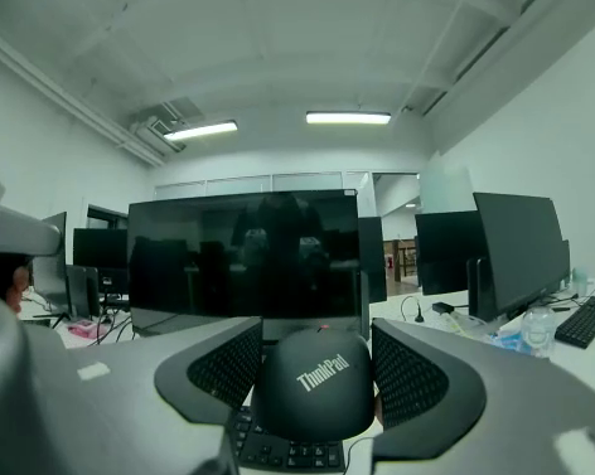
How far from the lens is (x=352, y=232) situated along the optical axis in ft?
1.287

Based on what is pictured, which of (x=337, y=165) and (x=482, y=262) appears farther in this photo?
(x=337, y=165)

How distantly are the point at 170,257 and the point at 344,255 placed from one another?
0.411 meters

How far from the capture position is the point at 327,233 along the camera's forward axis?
15.60 inches

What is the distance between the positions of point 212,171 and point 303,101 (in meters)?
1.988

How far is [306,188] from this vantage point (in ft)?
9.735

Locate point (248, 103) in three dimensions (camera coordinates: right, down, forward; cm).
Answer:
(-89.7, -230.2, 286.0)

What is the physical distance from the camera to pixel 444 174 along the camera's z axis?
6.960 feet

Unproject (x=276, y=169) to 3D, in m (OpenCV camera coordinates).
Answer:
(-0.354, -1.109, 2.999)

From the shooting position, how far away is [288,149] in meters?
2.993

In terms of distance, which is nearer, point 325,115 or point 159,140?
point 325,115

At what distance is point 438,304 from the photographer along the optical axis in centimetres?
64.2

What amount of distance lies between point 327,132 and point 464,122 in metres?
2.189

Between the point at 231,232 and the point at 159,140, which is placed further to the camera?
the point at 159,140

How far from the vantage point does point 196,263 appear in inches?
16.56

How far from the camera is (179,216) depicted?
0.429 meters

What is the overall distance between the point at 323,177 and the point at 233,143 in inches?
66.89
